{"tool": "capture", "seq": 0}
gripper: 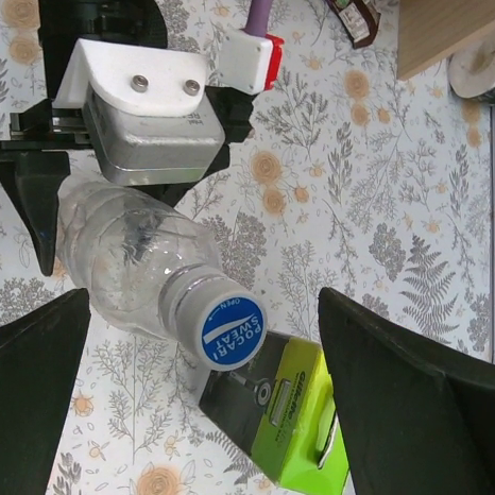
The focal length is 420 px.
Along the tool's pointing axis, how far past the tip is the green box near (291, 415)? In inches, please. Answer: 0.6 in
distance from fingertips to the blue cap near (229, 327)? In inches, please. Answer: 0.6 in
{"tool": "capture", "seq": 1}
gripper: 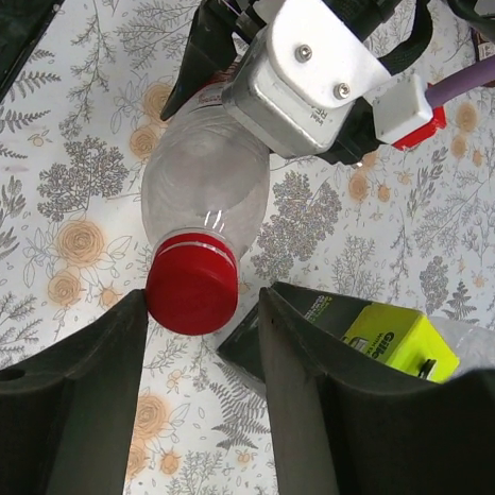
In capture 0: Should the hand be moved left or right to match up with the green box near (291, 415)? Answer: right
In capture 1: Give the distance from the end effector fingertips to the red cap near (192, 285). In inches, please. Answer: 0.7 in
